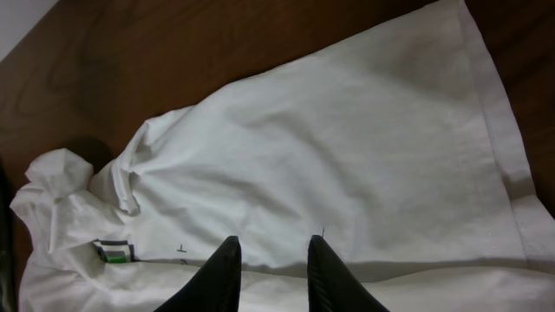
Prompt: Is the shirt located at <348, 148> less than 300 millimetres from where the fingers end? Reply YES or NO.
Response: YES

